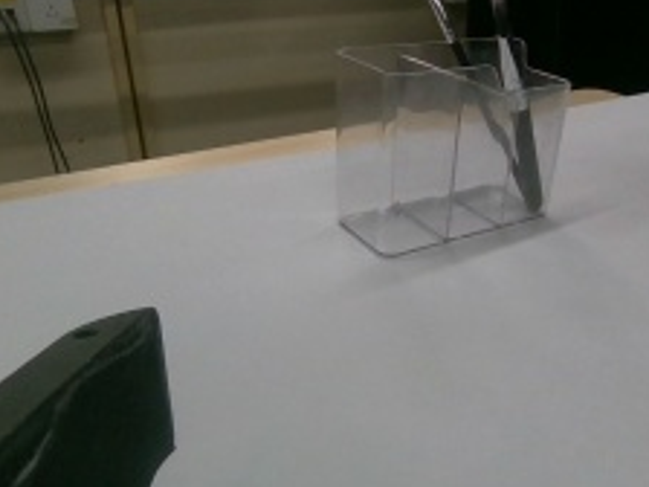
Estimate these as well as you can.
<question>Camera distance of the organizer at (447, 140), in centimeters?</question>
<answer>33.0</answer>
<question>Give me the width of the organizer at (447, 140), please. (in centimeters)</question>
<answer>13.2</answer>
